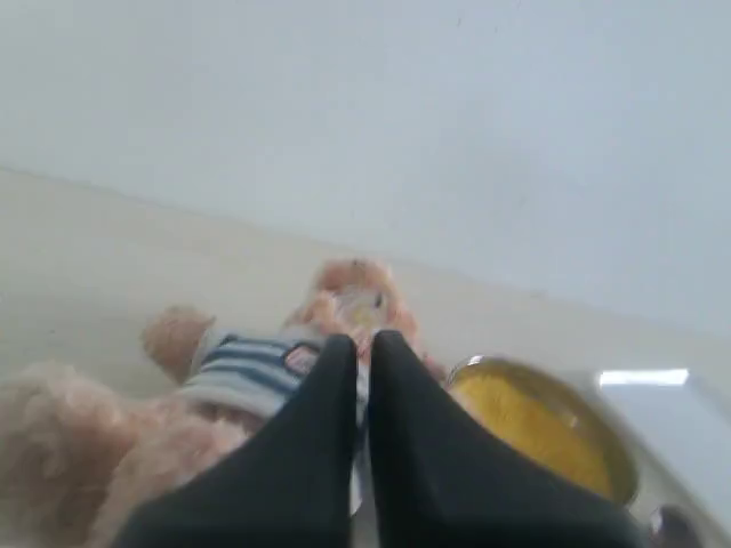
Q: Which is the closer of the two, the spot at (362, 145) or the spot at (462, 379)?
A: The spot at (462, 379).
Q: Which is the closer of the two, the spot at (648, 354) or the spot at (380, 55)?
A: The spot at (380, 55).
Q: Tell me the distance from the viewpoint to the spot at (691, 420). In centimeters, please.
A: 58.7 cm.
Q: the spot at (628, 369) further than 200 cm from cam
A: No.
Q: Camera-to-spot at (339, 155) range? In centimeters, please.
A: 63.8 cm.
